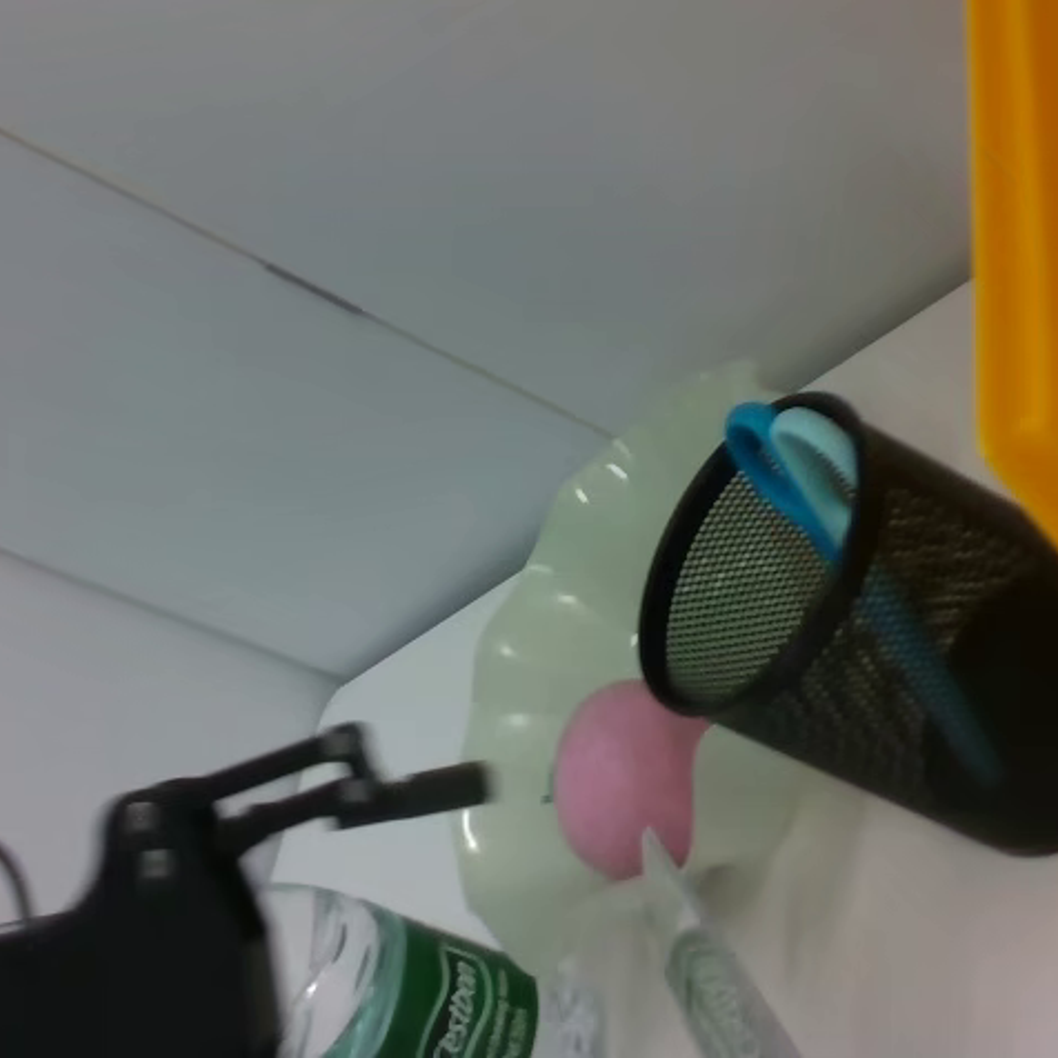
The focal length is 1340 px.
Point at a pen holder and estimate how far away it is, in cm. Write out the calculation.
Position in the image: (896, 639)
Opposite edges: (853, 786), (981, 488)
Apparent size = √((981 − 853)² + (786 − 488)²) = 324 px
Real size ≈ 7.6 cm
Distance from the camera = focal length × real size / apparent size = 1340 × 7.6 / 324 = 31.4 cm
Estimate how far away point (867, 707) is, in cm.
30.0
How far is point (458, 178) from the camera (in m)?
0.492
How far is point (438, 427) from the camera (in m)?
0.645
